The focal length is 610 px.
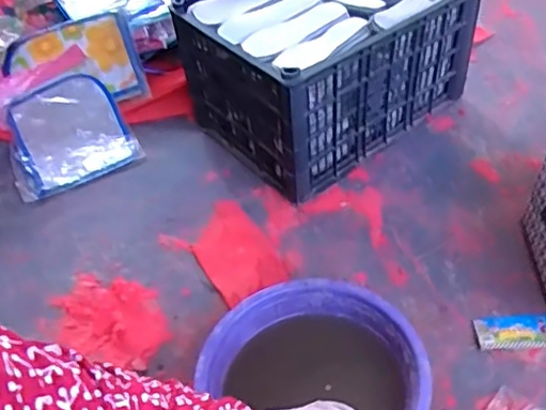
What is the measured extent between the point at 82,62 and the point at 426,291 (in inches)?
35.93

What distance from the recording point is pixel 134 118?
136.1 cm

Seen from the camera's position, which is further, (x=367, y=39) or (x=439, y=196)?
(x=439, y=196)

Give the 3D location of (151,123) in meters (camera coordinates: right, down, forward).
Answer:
(-0.264, -0.178, 1.349)

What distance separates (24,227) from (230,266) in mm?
439

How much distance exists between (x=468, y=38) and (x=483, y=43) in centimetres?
27.6

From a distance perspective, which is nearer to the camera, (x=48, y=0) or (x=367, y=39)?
(x=367, y=39)

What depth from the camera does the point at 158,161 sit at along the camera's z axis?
1.28 m

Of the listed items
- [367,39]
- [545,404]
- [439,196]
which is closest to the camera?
[545,404]

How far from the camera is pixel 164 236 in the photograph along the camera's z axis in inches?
42.49

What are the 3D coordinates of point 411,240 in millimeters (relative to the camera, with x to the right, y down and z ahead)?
(247, 63, 1061)

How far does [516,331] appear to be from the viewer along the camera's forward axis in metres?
0.90

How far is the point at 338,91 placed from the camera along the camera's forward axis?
40.58 inches

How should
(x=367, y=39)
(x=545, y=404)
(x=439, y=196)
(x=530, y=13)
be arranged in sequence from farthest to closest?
(x=530, y=13) → (x=439, y=196) → (x=367, y=39) → (x=545, y=404)

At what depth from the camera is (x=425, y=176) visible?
116.2cm

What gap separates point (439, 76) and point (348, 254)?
43.5 cm

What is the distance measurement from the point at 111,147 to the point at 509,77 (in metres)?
0.90

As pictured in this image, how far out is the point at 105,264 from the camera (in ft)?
3.60

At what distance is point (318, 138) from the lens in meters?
1.08

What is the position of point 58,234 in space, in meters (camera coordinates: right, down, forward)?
(-0.395, 0.055, 1.161)

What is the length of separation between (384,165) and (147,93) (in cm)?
56.1

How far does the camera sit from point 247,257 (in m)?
1.06

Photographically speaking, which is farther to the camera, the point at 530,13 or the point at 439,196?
the point at 530,13
